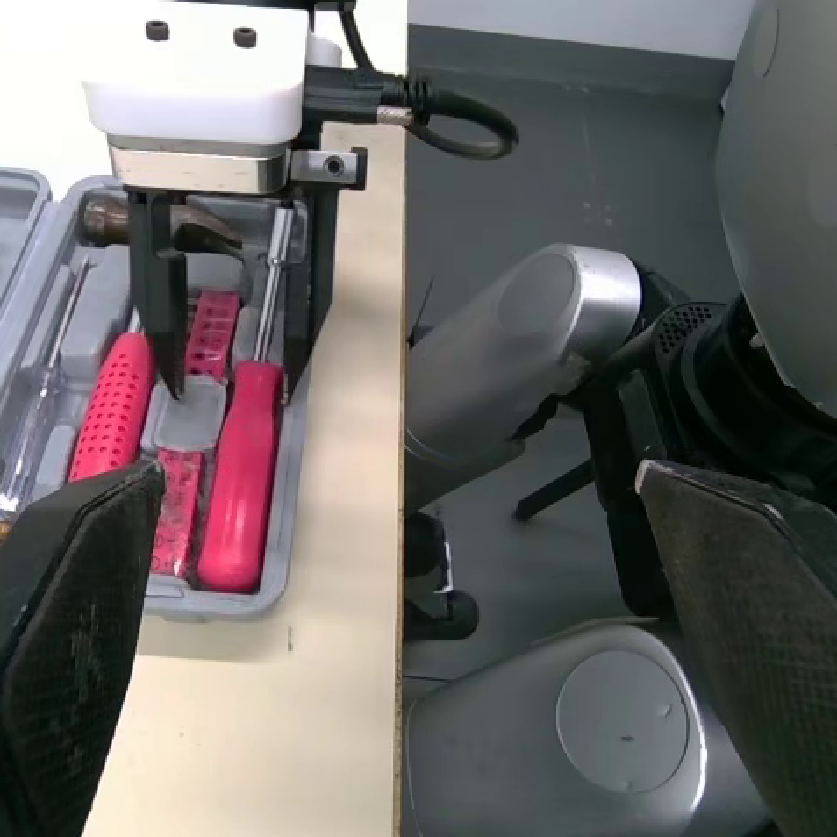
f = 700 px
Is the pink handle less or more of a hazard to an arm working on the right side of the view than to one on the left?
Less.
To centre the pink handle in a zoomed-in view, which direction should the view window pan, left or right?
Left.
